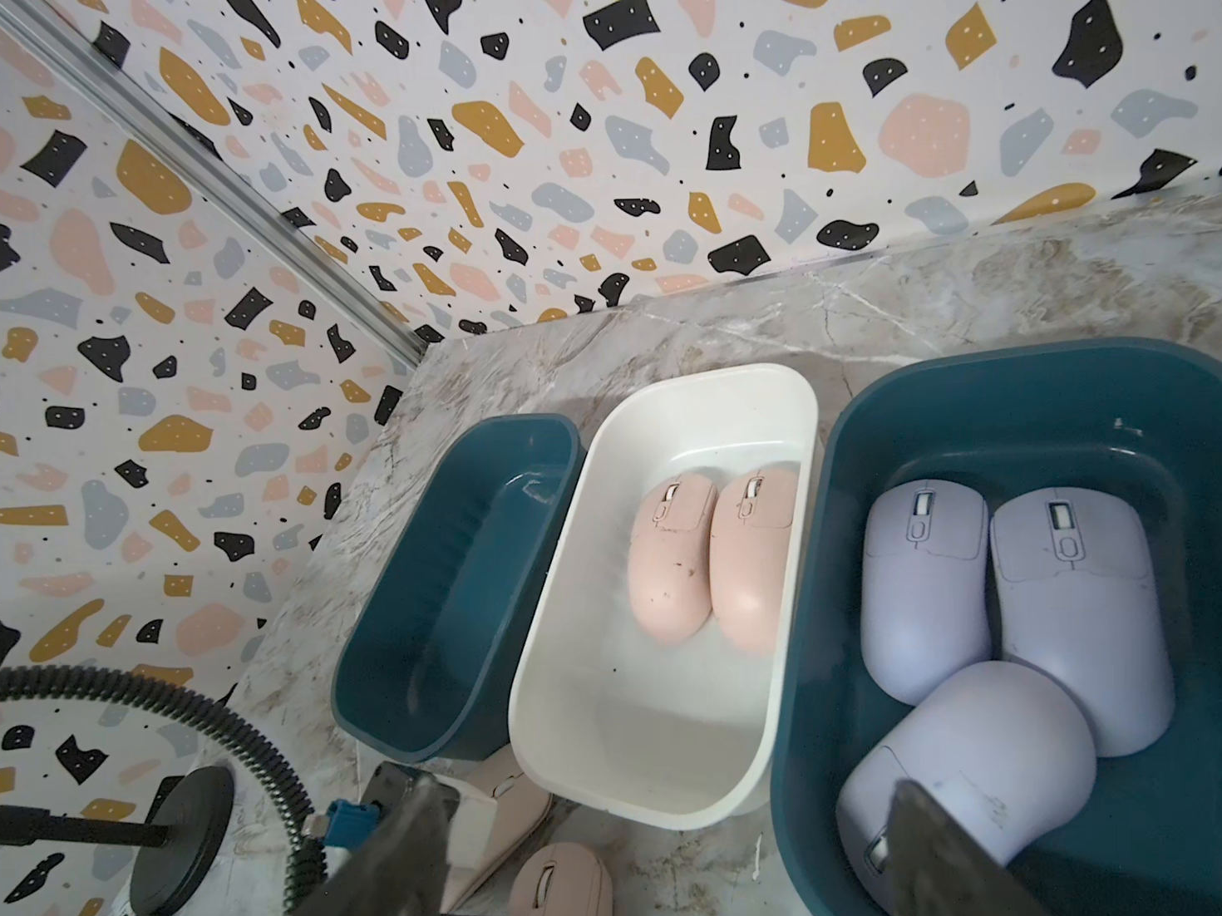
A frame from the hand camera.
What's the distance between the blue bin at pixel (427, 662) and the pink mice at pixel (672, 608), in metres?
Somewhere around 0.242 metres.
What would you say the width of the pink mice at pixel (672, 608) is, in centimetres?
5.1 centimetres, roughly.
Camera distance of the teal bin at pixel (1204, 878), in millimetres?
198 millimetres.
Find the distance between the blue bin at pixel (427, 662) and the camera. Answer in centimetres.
It's roughly 46.1 centimetres from the lens.
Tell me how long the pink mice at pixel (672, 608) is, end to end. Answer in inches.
Probably 4.0 inches.
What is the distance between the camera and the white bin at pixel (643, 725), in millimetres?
342 millimetres.
